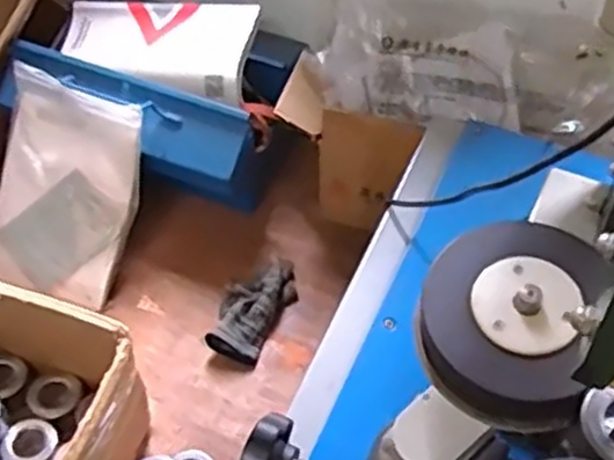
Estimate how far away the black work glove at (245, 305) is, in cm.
102.9
